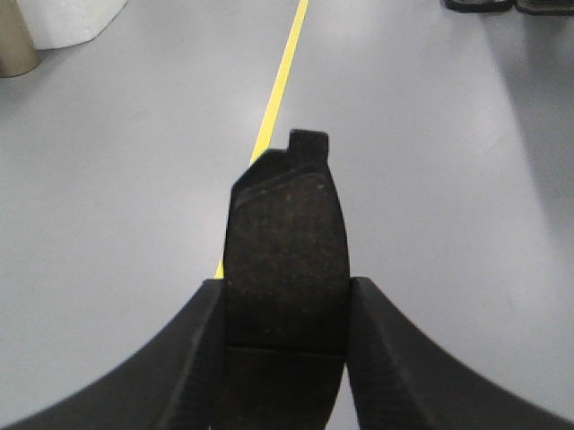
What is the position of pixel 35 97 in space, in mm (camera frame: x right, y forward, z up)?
(-1277, 2239, 526)

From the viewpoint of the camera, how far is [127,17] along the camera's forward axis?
9.528 feet

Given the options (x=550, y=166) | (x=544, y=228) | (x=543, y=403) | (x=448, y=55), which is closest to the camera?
(x=543, y=403)

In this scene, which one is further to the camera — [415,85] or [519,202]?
[415,85]

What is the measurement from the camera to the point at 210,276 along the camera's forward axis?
136.6 cm

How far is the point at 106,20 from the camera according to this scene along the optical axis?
279.8 centimetres

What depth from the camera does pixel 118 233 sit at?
1.529m

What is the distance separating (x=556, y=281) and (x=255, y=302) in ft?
4.704

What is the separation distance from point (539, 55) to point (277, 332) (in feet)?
8.430

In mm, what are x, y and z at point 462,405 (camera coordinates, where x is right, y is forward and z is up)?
(27, 69, -32)

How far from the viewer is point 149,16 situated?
2.891 m

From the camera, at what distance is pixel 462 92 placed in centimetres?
203.5

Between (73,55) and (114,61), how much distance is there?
0.988ft

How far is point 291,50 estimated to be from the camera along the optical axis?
2.419 meters

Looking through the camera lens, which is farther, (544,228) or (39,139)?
(39,139)

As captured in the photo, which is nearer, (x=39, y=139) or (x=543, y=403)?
(x=543, y=403)

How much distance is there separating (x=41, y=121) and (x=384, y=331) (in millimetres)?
2335

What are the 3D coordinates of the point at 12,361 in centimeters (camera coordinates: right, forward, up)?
(-75.7, 121.3, -44.1)

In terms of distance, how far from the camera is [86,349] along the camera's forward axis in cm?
122.2

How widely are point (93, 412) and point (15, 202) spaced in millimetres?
1906

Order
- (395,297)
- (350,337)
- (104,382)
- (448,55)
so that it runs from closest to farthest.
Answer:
(104,382)
(350,337)
(395,297)
(448,55)

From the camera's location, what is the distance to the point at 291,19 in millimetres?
2709

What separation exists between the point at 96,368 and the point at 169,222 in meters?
0.530
